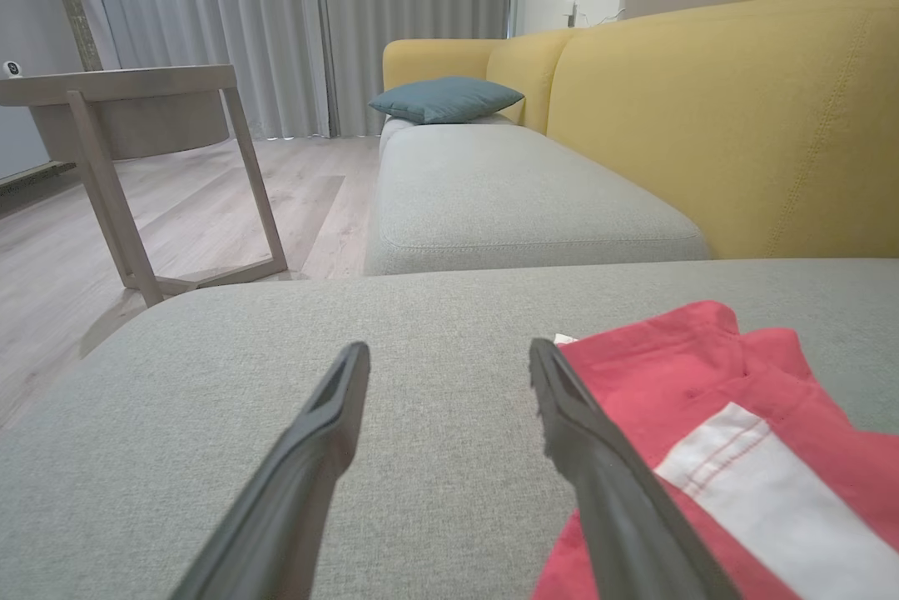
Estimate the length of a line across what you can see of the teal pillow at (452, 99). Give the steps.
Physical span ≈ 65.1 cm
Edges: (369, 104), (522, 96)
Span in the image = √((522 - 369)² + (104 - 96)²) = 153 px
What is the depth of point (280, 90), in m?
3.250
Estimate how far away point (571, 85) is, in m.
1.296
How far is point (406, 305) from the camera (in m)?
0.377
